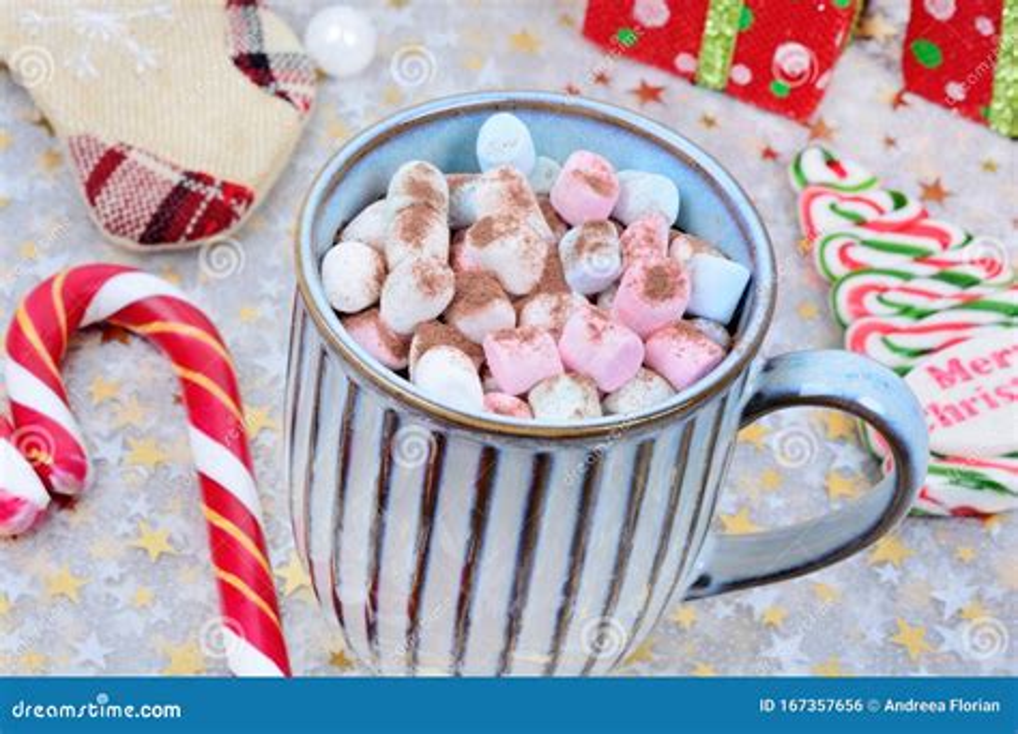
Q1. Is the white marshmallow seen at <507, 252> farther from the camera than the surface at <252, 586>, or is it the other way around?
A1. surface at <252, 586>

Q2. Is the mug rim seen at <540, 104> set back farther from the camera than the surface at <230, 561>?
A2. No

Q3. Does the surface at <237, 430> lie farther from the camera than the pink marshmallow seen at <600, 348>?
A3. Yes

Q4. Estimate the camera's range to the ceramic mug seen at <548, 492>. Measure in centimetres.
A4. 42.2

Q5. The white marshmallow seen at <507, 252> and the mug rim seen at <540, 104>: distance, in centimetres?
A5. 4.4

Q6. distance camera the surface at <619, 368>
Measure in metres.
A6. 0.419

